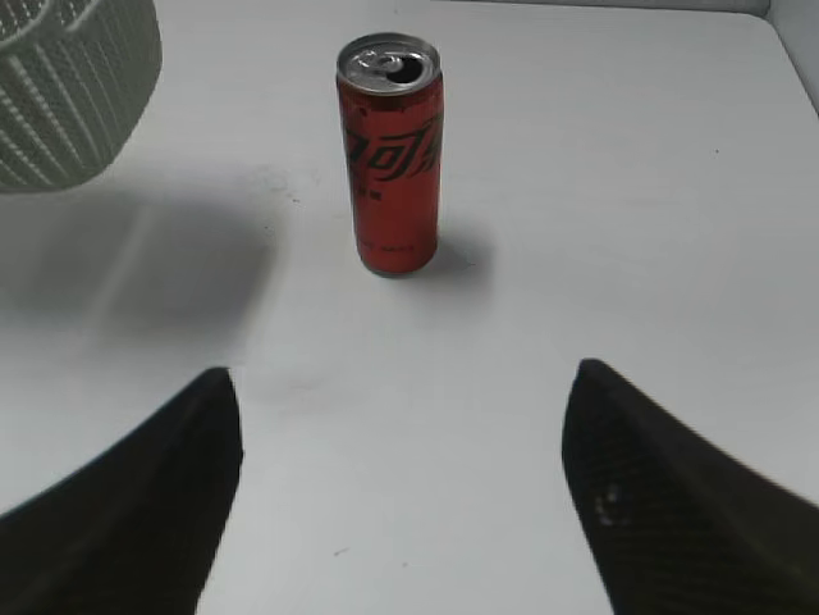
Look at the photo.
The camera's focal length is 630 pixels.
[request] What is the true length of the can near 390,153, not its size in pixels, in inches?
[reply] 5.7 in
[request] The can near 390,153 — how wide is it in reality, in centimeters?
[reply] 5.2 cm
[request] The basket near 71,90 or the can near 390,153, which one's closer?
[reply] The basket
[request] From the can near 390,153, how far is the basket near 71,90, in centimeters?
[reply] 14.7 cm
